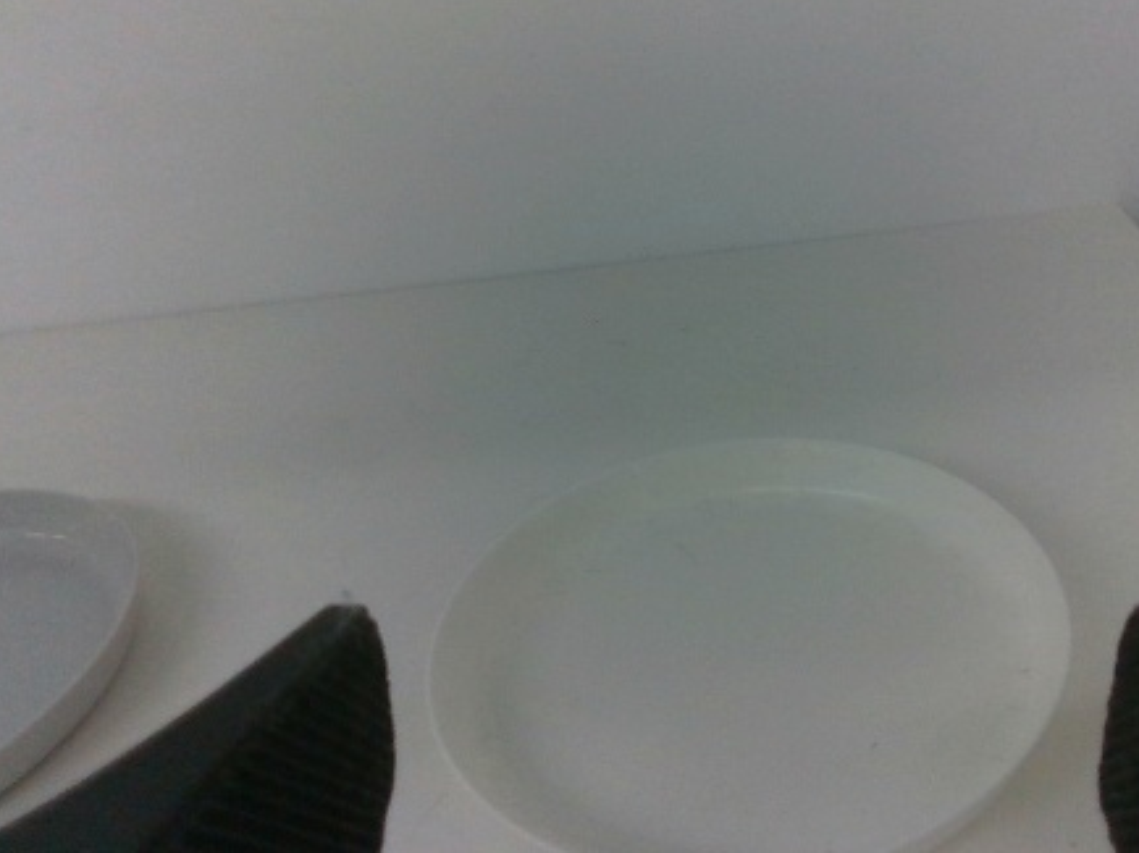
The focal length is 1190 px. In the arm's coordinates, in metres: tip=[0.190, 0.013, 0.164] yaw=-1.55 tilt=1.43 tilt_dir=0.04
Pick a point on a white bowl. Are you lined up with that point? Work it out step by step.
White bowl: at (749, 644)
Going straight down, the gripper lands: below the image
Gap right in the image ~ -0.003 m
Gap up in the image ~ 0.191 m
Image right, in the arm's axes = (cos(yaw), sin(yaw)) = (cos(-1.55), sin(-1.55)) = (0.021, -1.000)
Image up, in the arm's axes = (-sin(yaw), cos(yaw)) = (1.000, 0.021)
Move = gap right * image right + gap up * image up = -0.003 * (0.021, -1.000) + 0.191 * (1.000, 0.021) = (0.191, 0.007) m
Goal = tip + move = (0.190, 0.013) + (0.191, 0.007) = (0.381, 0.020) m
Distance to move = sqrt(0.191**2 + 0.007**2) = 0.191 m
Lined up (within 0.02 m)? 0.191 >= 0.02, so no
